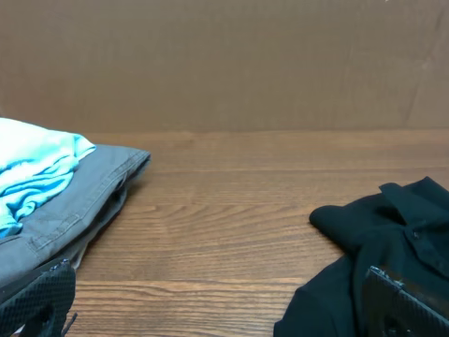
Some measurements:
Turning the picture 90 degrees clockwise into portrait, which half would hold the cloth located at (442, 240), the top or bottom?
bottom
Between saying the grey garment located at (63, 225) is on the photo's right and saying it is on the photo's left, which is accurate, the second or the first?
the second
